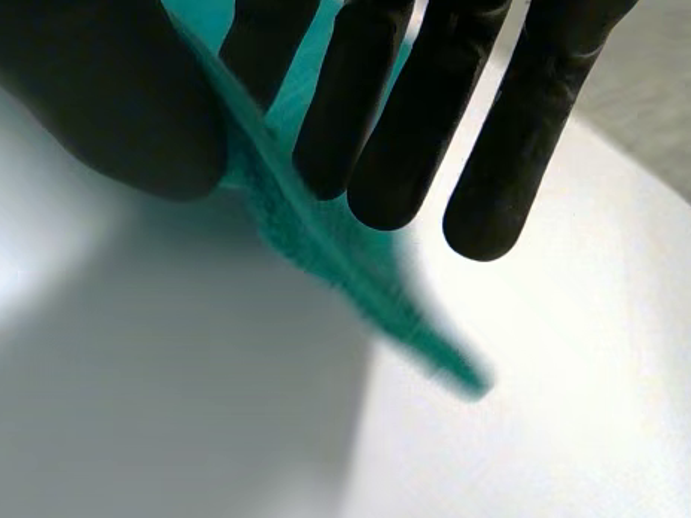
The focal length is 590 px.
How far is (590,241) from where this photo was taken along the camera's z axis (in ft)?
1.50

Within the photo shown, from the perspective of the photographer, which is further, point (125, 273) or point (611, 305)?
point (611, 305)

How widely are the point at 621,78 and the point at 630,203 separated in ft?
0.50

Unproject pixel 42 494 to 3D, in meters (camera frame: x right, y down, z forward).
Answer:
(-0.102, 0.079, 0.190)

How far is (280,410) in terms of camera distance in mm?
249

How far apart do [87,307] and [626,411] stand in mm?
317

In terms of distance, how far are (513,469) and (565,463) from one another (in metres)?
0.04

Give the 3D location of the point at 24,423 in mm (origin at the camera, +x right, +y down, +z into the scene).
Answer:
(-111, 57, 195)

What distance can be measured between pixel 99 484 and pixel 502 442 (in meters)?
0.20

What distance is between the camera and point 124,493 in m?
0.20

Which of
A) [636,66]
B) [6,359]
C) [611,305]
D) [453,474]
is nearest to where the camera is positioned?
[6,359]

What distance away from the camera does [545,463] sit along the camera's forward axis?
1.029 feet

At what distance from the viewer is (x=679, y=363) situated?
43.2 cm

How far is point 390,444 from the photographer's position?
26.9 centimetres

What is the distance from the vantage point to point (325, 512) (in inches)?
9.31

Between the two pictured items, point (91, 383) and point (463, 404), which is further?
point (463, 404)

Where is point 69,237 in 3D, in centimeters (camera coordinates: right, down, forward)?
(-11.3, -0.9, 23.0)

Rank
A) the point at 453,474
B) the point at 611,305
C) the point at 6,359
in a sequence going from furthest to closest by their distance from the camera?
the point at 611,305
the point at 453,474
the point at 6,359

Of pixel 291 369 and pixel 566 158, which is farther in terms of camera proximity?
pixel 566 158

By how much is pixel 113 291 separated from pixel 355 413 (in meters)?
0.12

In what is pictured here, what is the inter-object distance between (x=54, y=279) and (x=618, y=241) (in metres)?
0.42

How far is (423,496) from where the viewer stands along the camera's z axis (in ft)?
0.87

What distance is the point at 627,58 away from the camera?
1.948ft
